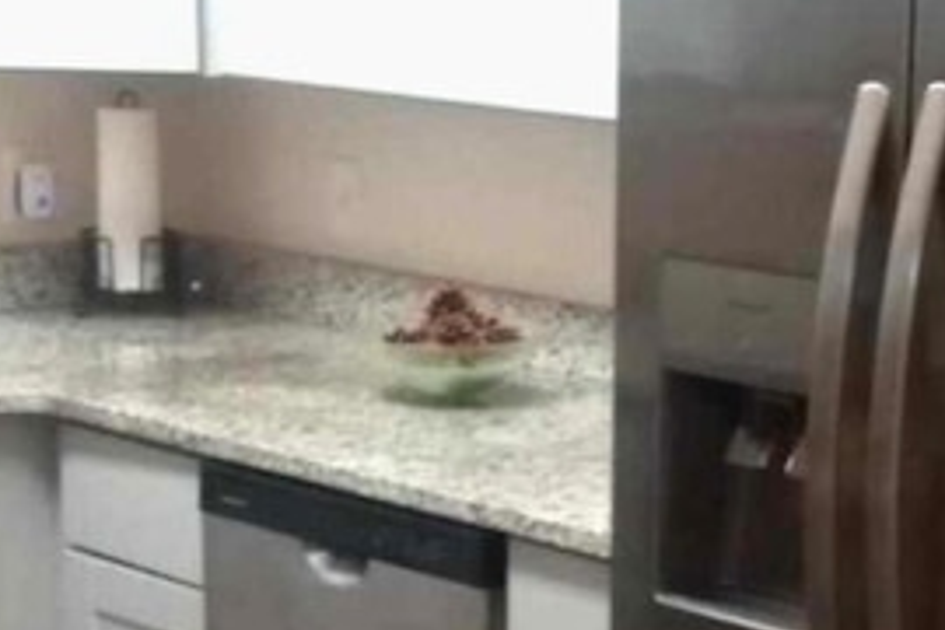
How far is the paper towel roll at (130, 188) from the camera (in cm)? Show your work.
Edge pixels: (130, 101), (128, 299)
Actual span ≈ 31.1 cm
Apparent span = √((130 - 128)² + (299 - 101)²) = 198 px
Focal length ≈ 3170 px
Distance = focal length × actual span / apparent span = 3170 × 31.1 / 198 = 497.9 cm
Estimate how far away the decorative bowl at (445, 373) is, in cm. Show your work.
Edge pixels: (381, 377), (525, 378)
Actual span ≈ 19.0 cm
Apparent span = √((525 - 381)² + (378 - 377)²) = 144 px
Distance = focal length × actual span / apparent span = 3170 × 19.0 / 144 = 418.3 cm
